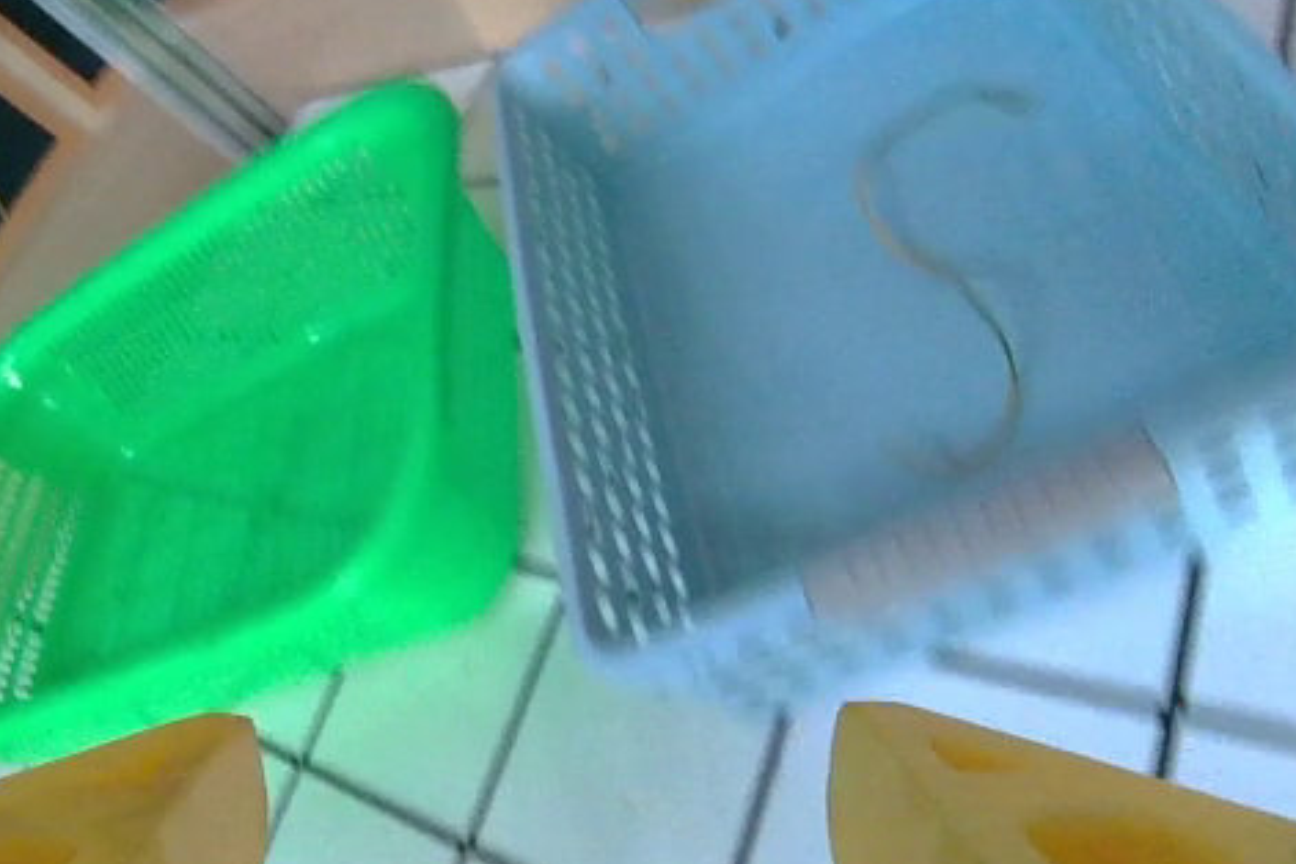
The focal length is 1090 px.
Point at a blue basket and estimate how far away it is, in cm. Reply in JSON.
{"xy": [1132, 196], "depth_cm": 34.0}
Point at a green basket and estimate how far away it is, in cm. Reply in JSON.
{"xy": [227, 477], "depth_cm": 58.1}
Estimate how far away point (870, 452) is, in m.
0.352
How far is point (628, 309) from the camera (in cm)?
44.0
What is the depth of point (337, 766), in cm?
42.8
